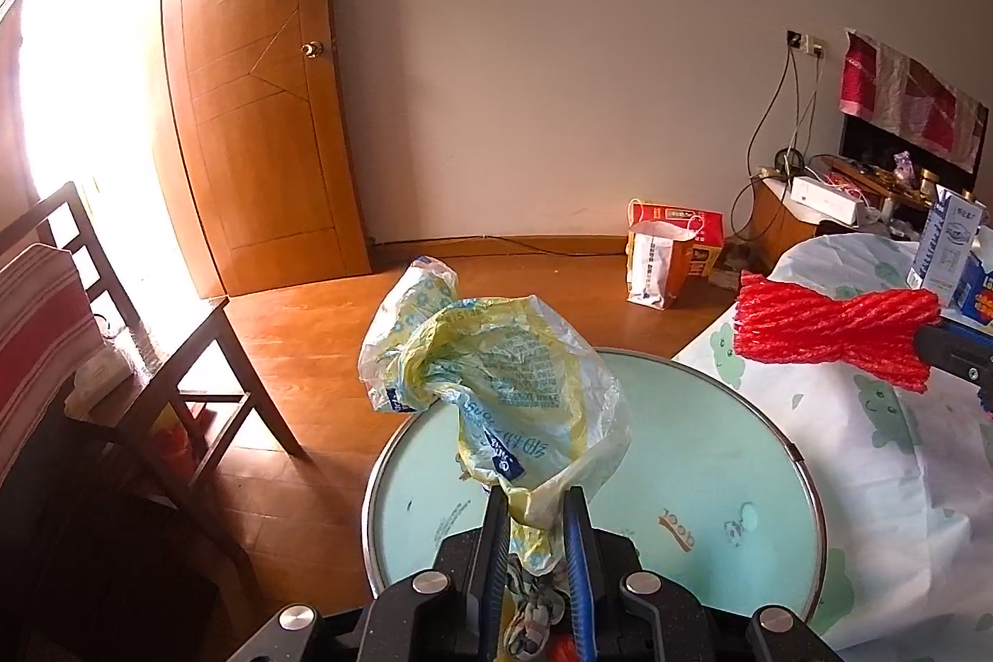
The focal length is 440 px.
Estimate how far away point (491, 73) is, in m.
1.266
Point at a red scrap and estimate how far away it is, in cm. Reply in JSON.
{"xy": [784, 322], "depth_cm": 18.5}
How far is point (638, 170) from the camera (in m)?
1.514
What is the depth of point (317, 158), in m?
1.328
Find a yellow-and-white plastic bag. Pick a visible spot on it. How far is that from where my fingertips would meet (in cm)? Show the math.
Where the fingertips would meet: pixel (534, 507), depth ≈ 13.1 cm
Yellow-and-white plastic bag: pixel (544, 411), depth ≈ 14.1 cm
Forward = object depth - fingertip depth = 14.1 - 13.1 = 1.0 cm
Right of the fingertips ≈ 0.3 cm
Down from the fingertips ≈ -2.9 cm
Straight-line distance = sqrt(forward^2 + right^2 + down^2) = sqrt(1.0^2 + 0.3^2 + (-2.9)^2) = 3.1 cm
